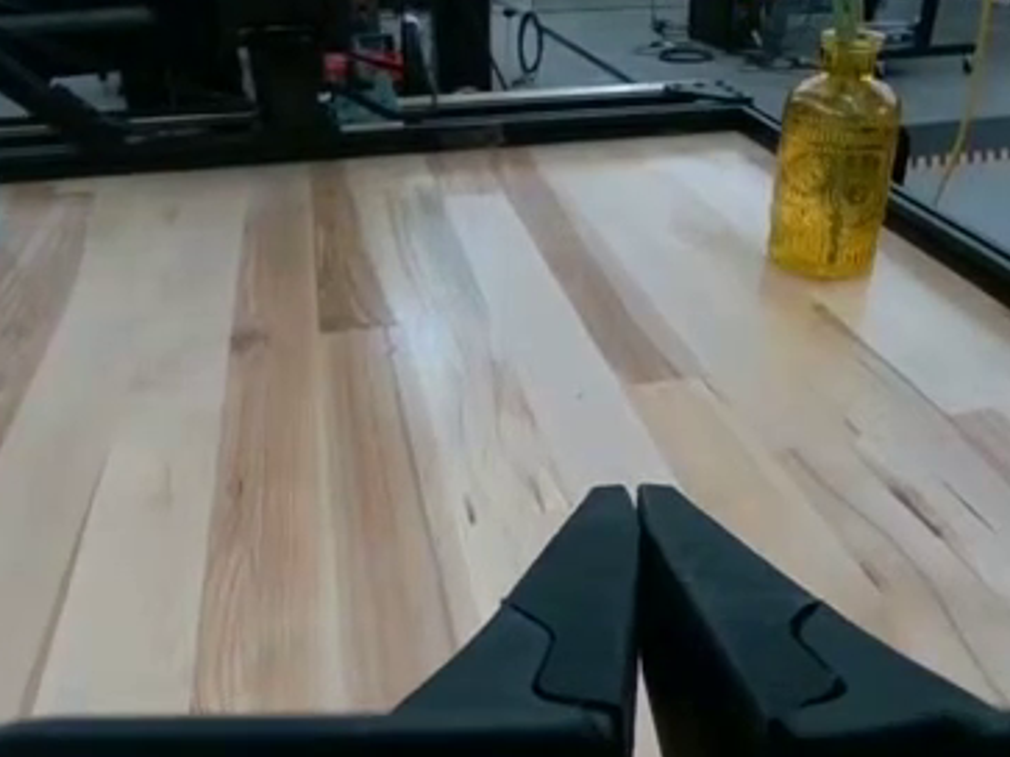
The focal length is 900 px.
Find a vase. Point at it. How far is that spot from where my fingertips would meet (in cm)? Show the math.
Where the fingertips would meet: at (636, 527), depth ≈ 10.9 cm
Vase: at (844, 109), depth ≈ 47.0 cm
Forward = object depth − fingertip depth = 47.0 − 10.9 = 36.1 cm
Right of the fingertips ≈ 14.5 cm
Down from the fingertips ≈ -15.8 cm
Total distance = √(forward² + right² + down²) = √(36.1² + 14.5² + (-15.8)²) = 42.0 cm
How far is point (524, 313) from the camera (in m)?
0.45
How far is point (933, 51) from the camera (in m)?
4.27
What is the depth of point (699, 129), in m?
0.71
